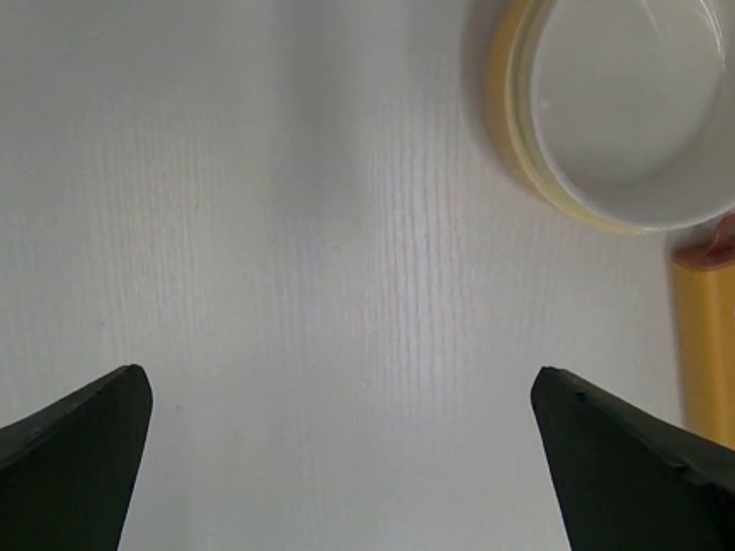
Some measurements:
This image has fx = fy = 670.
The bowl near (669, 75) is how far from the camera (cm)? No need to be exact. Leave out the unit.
30
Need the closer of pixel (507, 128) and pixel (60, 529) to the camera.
pixel (60, 529)
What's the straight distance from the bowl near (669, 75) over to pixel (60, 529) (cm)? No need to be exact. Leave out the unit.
30
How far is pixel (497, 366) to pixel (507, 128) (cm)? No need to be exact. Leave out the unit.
12
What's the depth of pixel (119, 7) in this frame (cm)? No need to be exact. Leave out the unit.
27
